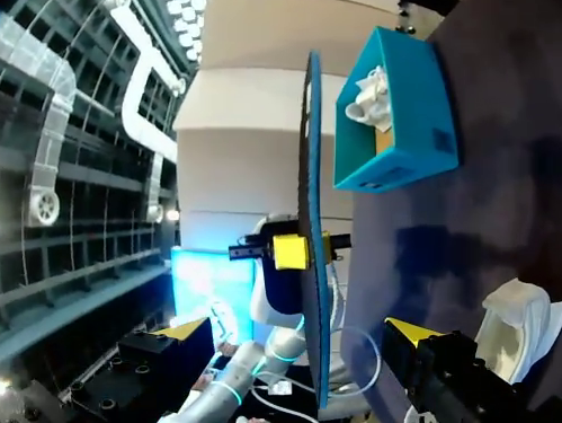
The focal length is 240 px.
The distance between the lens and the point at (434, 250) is 38.8cm.
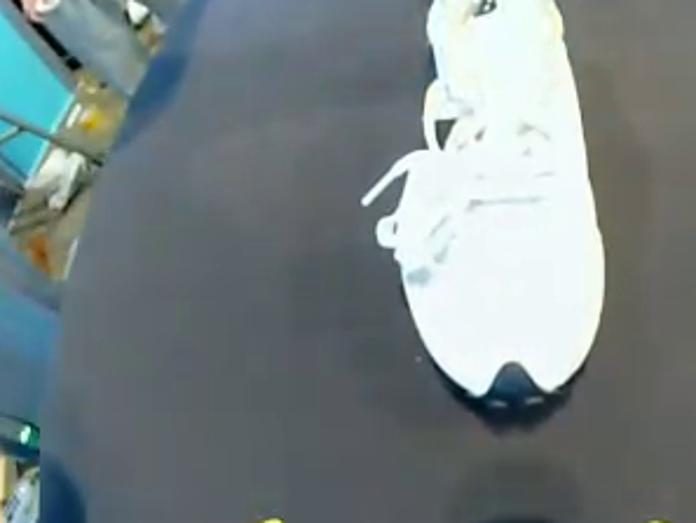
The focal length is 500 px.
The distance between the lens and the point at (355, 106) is 36.9cm.
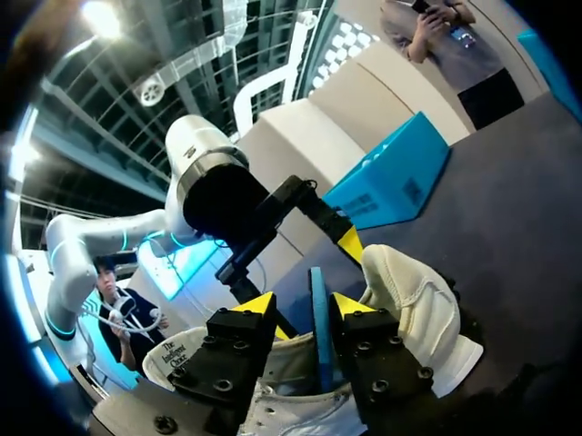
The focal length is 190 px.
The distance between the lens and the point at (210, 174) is 13.4cm.
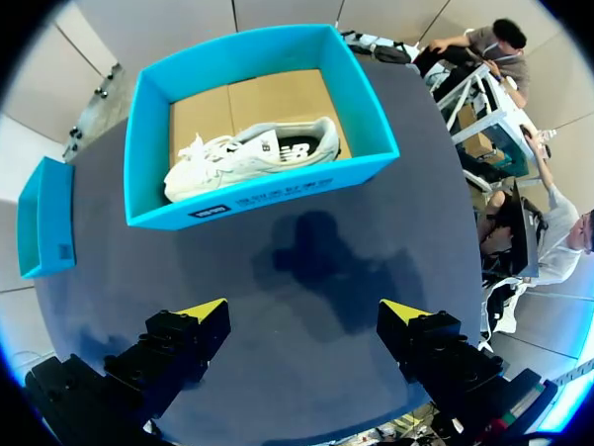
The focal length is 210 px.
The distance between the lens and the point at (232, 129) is 36.4cm.
